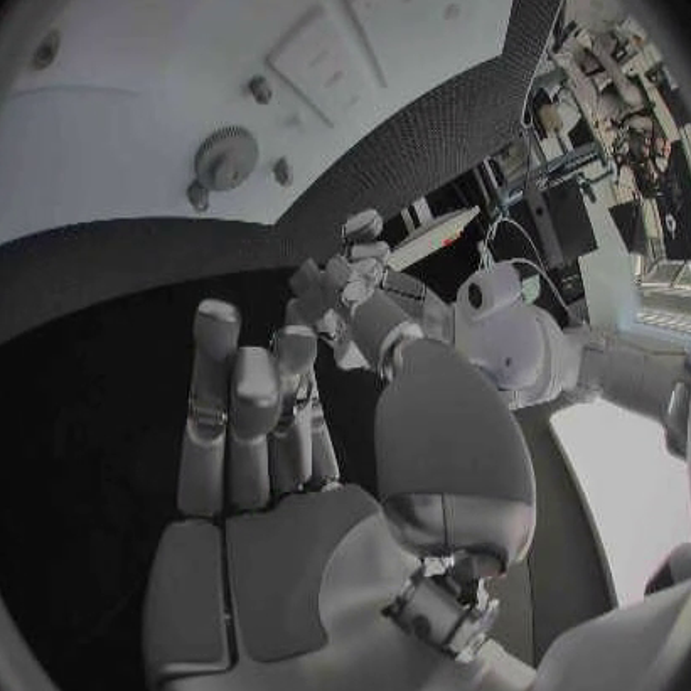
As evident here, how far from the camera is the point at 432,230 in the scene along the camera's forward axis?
3.898 ft

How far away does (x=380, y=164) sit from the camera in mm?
338

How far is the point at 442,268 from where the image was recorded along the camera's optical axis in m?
2.609

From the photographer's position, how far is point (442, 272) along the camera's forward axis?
8.569ft

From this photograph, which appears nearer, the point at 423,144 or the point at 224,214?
the point at 224,214

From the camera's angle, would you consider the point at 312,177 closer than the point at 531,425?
Yes

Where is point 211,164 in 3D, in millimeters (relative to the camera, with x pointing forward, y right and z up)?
(152, -115, 127)

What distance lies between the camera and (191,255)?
274 mm

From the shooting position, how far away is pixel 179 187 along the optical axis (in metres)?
0.162

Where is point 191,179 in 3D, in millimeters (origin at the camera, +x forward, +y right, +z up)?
(164, -145, 128)

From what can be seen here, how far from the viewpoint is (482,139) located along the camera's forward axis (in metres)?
0.360

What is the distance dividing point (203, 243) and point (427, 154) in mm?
410

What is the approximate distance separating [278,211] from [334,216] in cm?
16.6

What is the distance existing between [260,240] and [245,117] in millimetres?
237

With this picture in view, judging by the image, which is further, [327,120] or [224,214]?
[224,214]

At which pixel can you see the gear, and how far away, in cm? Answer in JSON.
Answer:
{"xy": [221, 159], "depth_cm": 15.4}

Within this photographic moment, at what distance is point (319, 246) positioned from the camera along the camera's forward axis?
0.578 meters

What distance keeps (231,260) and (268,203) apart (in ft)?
0.453
